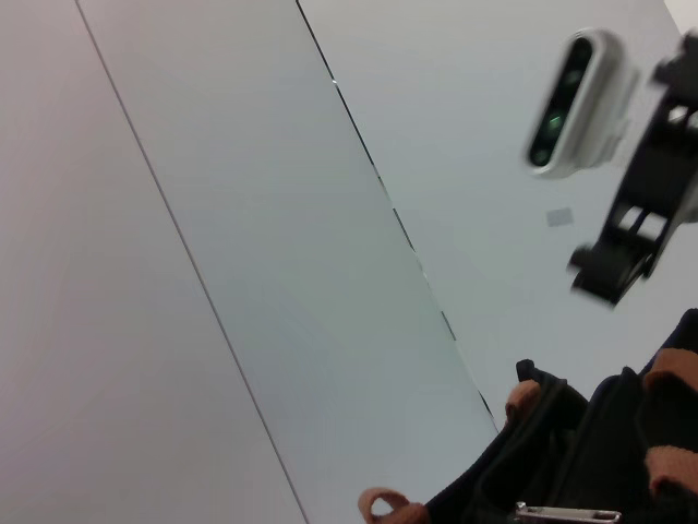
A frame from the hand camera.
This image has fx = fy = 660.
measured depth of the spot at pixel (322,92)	97.9 cm
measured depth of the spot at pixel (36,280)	49.6 cm
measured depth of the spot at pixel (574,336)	91.9 cm
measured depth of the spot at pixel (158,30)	73.5 cm
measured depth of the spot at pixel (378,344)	81.8 cm
